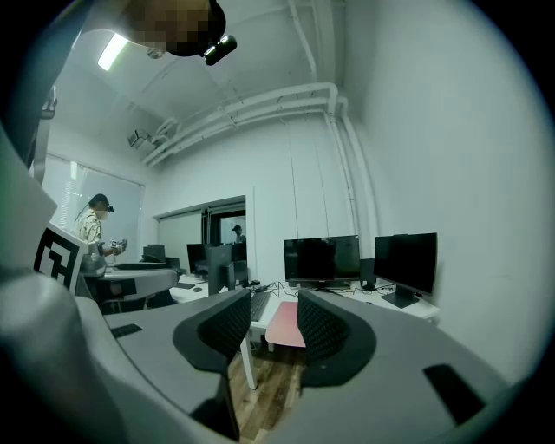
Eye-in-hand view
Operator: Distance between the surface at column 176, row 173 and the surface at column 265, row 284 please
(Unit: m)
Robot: About 2.47 meters apart.
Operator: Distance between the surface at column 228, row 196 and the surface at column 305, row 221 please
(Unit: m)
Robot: About 1.01 meters apart.
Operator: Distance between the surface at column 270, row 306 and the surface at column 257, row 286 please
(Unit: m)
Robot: About 0.39 meters apart.
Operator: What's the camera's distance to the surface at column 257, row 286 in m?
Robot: Somewhere near 1.21 meters.
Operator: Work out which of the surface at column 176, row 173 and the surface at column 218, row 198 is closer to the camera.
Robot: It's the surface at column 218, row 198.
